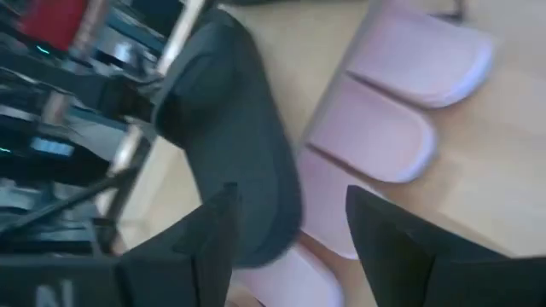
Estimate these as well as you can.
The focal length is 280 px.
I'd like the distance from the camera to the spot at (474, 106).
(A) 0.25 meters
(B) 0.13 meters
A
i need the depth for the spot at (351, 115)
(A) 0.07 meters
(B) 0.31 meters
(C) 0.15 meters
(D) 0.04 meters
B
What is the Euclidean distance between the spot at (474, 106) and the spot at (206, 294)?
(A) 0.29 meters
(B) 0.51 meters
A
